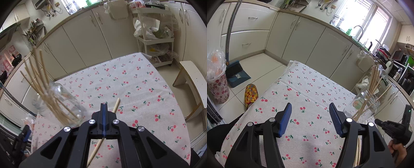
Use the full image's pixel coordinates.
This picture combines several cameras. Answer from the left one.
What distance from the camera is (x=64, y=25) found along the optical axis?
1.971 ft

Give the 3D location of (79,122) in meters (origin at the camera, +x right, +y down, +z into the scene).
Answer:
(-0.062, 0.092, 0.183)

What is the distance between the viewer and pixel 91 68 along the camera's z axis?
317 mm

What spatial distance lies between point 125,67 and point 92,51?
77.3 centimetres

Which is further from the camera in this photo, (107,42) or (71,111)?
(107,42)

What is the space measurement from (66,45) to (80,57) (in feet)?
0.826

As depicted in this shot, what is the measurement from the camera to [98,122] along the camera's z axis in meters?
0.083

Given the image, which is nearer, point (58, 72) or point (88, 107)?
point (88, 107)

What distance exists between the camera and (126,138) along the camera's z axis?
5.2 centimetres

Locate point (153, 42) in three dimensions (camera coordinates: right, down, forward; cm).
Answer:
(41.8, -36.9, 49.6)

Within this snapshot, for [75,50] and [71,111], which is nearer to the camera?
[71,111]

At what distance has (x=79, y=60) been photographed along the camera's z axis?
1010 mm

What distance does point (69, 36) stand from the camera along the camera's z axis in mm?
718

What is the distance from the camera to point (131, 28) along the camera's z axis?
61.3 cm

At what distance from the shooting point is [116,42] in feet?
2.574

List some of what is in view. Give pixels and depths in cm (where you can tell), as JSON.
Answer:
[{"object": "white stool", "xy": [191, 80]}, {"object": "white trolley", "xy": [159, 41], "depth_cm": 47.5}, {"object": "single chopstick", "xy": [116, 105], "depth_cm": 18.1}, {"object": "cherry-print tablecloth", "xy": [142, 93], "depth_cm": 17.2}, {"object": "clear glass jar", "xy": [62, 103]}]

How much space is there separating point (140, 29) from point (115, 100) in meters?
0.609

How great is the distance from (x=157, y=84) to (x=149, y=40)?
543 millimetres
